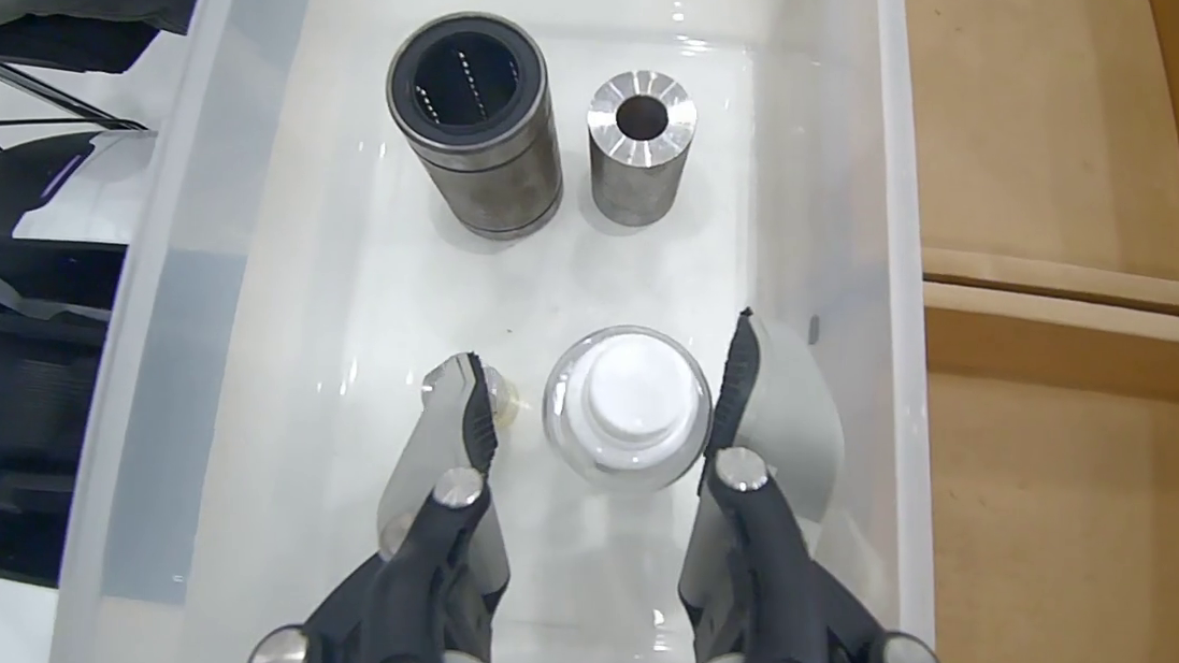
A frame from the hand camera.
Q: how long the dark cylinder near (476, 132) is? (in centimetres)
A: 7.9 cm.
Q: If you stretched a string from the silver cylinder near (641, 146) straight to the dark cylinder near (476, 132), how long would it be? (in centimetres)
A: 5.5 cm.
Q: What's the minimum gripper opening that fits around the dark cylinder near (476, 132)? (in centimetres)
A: 4.7 cm.
